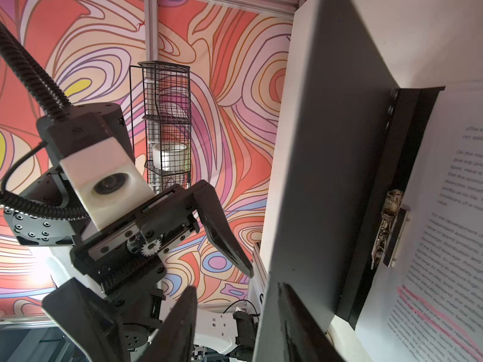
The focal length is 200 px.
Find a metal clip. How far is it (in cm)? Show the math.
Pixel: (391, 206)
Edge pixels: (372, 269), (396, 189)
Size in the image = sqrt((396 - 372)**2 + (269 - 189)**2) = 84 px
Real size ~ 10.2 cm
Distance from the camera = focal length * real size / size in the image = 200 * 10.2 / 84 = 24.3 cm
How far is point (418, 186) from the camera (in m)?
0.215
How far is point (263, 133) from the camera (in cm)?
68.3
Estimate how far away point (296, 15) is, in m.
0.533
